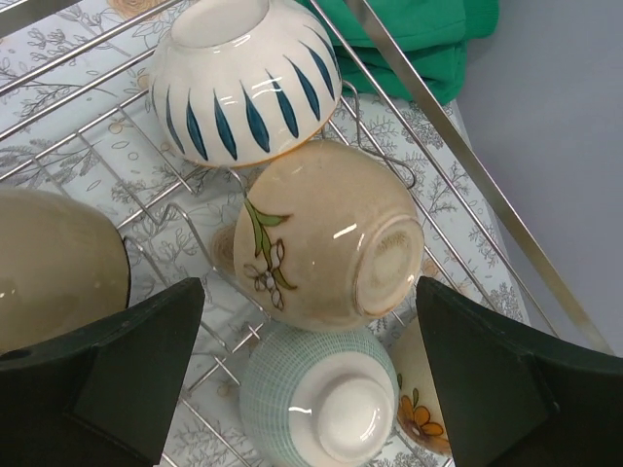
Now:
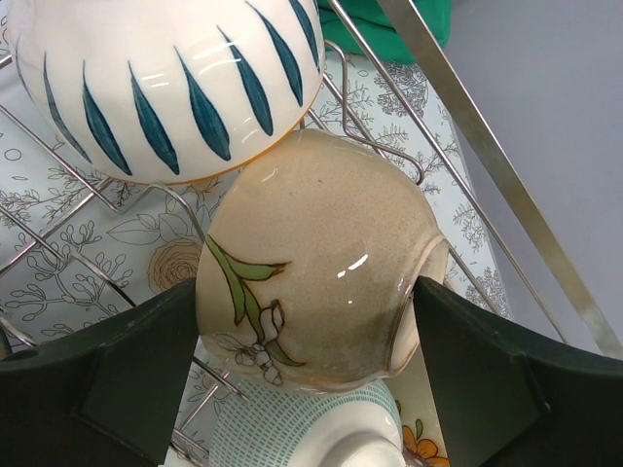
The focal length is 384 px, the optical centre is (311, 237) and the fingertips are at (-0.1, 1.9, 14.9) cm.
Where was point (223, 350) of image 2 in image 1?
[247, 279]
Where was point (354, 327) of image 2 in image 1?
[329, 263]
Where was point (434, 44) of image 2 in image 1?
[420, 85]
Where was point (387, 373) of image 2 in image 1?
[358, 310]
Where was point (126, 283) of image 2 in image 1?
[194, 252]
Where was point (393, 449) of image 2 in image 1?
[382, 389]
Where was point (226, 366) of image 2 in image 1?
[250, 294]
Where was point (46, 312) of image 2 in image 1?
[139, 265]
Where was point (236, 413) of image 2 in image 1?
[262, 352]
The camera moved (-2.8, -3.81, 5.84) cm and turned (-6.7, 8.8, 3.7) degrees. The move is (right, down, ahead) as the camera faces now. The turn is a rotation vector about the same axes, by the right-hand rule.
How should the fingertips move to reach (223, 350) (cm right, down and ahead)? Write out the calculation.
Same point in image 1: (247, 279)
Lens distortion: small
Without the rotation = (247, 279) rotated by (6.7, -8.8, -3.7) degrees = (186, 241)
Parallax in y = 241 - 350 = -109 px
Pixels from centre = 241 - 237 = 4 px
Depth = (focal length · move down - pixels from centre · move ahead) / parallax = (384 · (-3.81) - 4 · 5.84) / (-109) = (-1463.04 - 23.36) / (-109) = -1486.4 / (-109) = 13.6 cm
Right of the camera = (x - centre x) · depth / focal length = (223 - 311) · 13.6 / 384 = -3.1 cm
Down from the camera = (y - centre y) · depth / focal length = (350 - 237) · 13.6 / 384 = 4.0 cm
From the fingertips = (right, down, depth) - fingertips = (-3.1, 4.0, 13.6) - (-0.1, 1.9, 14.9) = (-3.0, 2.1, -1.3) cm
If I closed now, would that point be between the fingertips? maybe
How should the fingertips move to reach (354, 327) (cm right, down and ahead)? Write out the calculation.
Same point in image 1: (329, 263)
Lens distortion: small
Without the rotation = (329, 263) rotated by (6.7, -8.8, -3.7) degrees = (270, 219)
Parallax in y = 219 - 327 = -108 px
Pixels from centre = 219 - 237 = -18 px
Depth = (focal length · move down - pixels from centre · move ahead) / parallax = (384 · (-3.81) - (-18) · 5.84) / (-108) = (-1463.04 - (-105.12)) / (-108) = -1357.92 / (-108) = 12.6 cm
Right of the camera = (x - centre x) · depth / focal length = (354 - 311) · 12.6 / 384 = 1.4 cm
Down from the camera = (y - centre y) · depth / focal length = (327 - 237) · 12.6 / 384 = 3.0 cm
From the fingertips = (right, down, depth) - fingertips = (1.4, 3.0, 12.6) - (-0.1, 1.9, 14.9) = (1.5, 1.1, -2.3) cm
If I closed now, would that point be between the fingertips? maybe
